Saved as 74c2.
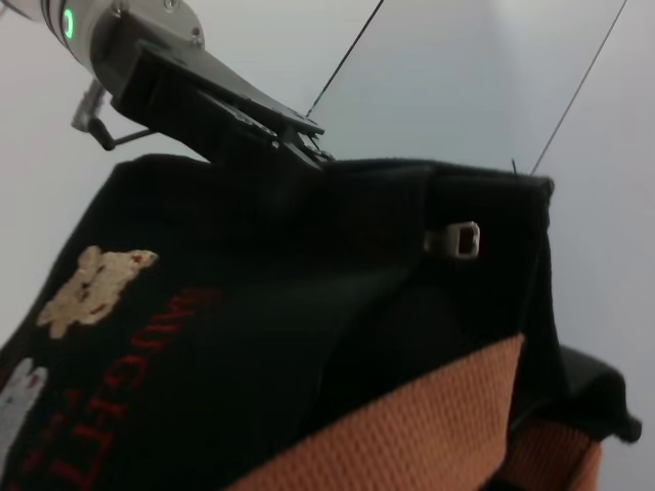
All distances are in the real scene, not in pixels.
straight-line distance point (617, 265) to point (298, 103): 50.4 cm
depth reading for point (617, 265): 61.9 cm
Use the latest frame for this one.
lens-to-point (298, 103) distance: 91.8 cm
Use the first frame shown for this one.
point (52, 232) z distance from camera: 74.7 cm
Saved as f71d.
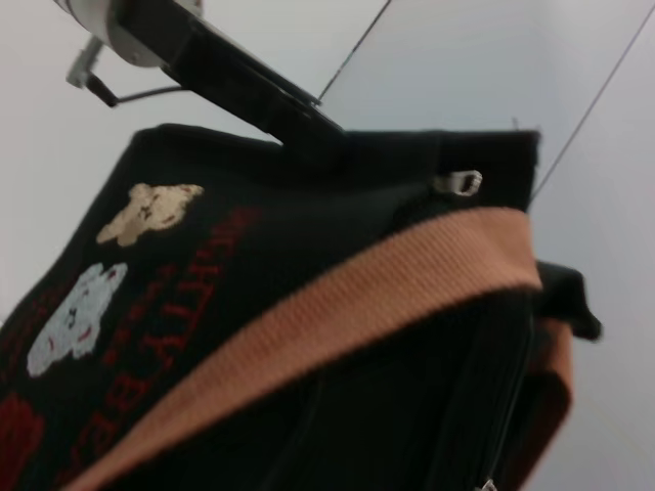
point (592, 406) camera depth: 55.6 cm
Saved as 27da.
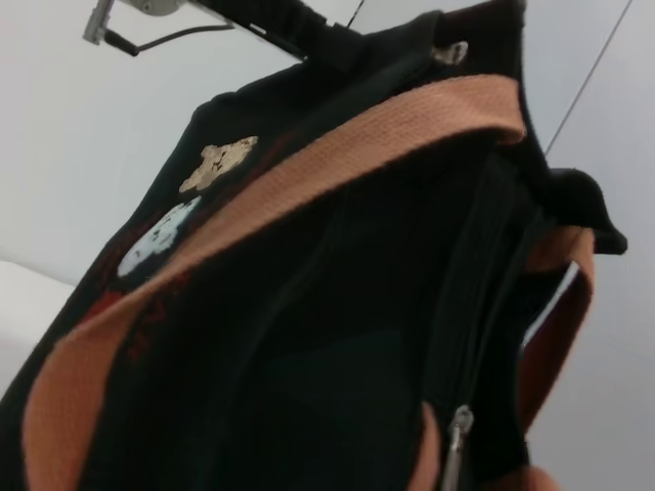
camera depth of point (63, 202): 76.6 cm
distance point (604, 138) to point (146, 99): 53.2 cm
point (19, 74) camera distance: 68.7 cm
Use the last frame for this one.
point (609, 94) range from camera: 65.9 cm
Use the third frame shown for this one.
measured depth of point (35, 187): 74.2 cm
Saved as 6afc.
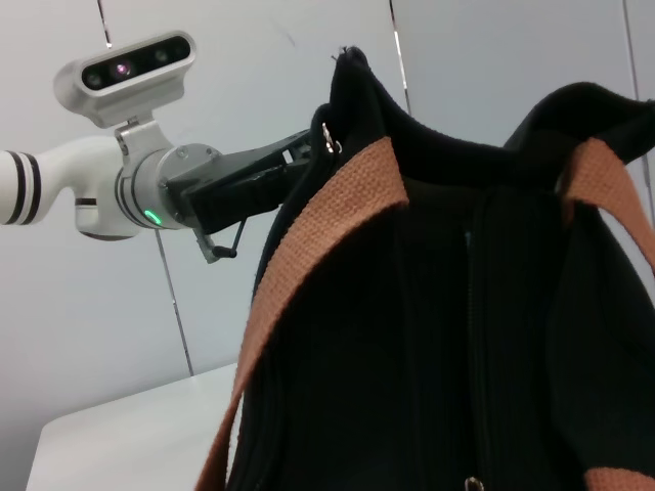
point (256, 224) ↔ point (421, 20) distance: 35.4 cm
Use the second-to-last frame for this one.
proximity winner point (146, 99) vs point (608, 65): point (608, 65)
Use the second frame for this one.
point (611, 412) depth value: 54.7 cm
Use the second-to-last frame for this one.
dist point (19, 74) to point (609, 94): 63.6 cm
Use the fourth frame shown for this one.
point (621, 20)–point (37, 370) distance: 77.5 cm
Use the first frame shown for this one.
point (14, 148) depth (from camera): 69.7 cm
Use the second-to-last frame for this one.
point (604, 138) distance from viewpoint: 64.4 cm
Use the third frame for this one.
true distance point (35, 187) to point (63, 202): 3.7 cm
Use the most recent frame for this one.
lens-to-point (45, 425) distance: 80.6 cm
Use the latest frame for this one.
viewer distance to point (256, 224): 86.5 cm
